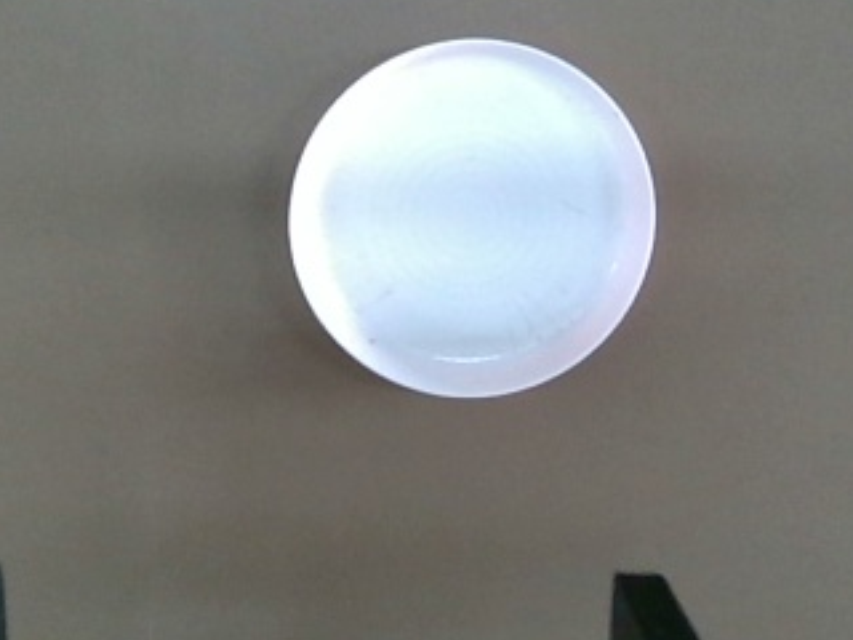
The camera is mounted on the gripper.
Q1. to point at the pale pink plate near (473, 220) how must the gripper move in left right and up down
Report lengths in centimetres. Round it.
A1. Jog 6 centimeters to the right and 2 centimeters up.

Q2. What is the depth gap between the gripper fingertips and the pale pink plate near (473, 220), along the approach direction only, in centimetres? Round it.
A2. 38 centimeters or so.

